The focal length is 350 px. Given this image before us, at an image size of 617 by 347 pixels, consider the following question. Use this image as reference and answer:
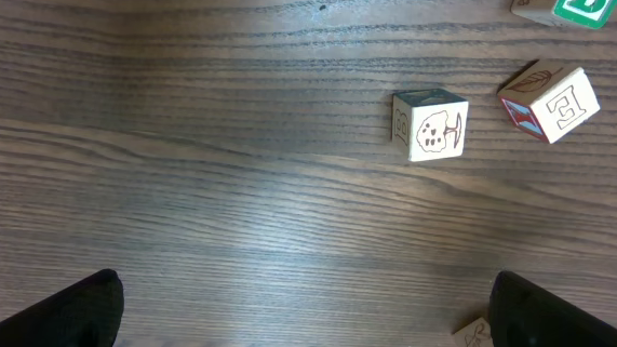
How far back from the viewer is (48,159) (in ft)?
0.63

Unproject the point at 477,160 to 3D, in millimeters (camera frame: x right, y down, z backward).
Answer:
(109, -8, -228)

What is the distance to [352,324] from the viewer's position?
28.0 centimetres

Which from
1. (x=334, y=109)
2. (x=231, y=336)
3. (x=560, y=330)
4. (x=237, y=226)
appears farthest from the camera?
(x=231, y=336)

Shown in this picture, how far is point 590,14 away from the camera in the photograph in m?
0.17

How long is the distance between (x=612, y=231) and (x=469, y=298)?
0.12 meters

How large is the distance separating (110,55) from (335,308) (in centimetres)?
22.4

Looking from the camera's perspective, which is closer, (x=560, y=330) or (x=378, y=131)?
(x=560, y=330)

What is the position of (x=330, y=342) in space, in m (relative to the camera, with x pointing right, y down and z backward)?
(0.017, 0.136, -0.285)

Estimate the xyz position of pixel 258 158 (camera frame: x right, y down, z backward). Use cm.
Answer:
(-3.0, -0.9, -20.8)

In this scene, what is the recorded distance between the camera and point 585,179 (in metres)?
0.25

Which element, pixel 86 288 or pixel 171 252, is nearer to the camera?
pixel 86 288

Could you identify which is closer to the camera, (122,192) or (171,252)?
(122,192)

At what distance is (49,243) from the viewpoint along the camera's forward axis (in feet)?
0.70

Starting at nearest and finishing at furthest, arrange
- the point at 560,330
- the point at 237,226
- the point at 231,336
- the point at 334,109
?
1. the point at 560,330
2. the point at 334,109
3. the point at 237,226
4. the point at 231,336

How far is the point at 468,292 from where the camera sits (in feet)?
0.92

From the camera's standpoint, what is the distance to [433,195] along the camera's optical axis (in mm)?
236

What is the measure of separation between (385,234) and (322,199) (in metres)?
0.05

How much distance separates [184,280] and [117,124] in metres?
0.11

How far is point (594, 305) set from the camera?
0.31 metres

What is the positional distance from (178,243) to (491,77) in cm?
21.7

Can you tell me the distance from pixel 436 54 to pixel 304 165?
0.10 metres

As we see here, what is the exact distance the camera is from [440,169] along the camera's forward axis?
0.747 feet
